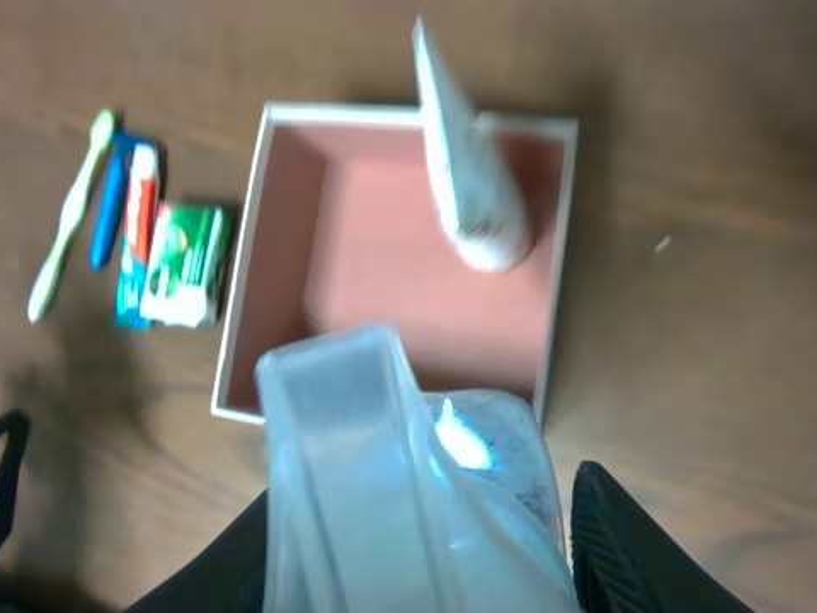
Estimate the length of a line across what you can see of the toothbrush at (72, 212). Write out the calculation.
Physical span ~ 19.2 cm
Endpoints: (32, 322), (109, 111)
Span in the image = sqrt((109 - 32)**2 + (322 - 111)**2) = 225 px
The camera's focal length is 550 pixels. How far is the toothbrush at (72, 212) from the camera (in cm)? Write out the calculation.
Distance from the camera = focal length * physical span / span in the image = 550 * 19.2 / 225 = 46.9 cm
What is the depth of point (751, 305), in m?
0.360
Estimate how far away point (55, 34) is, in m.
0.499
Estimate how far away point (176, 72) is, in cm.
46.9
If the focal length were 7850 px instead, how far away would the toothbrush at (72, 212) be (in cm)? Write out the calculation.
Distance from the camera = focal length * physical span / span in the image = 7850 * 19.2 / 225 = 669.9 cm
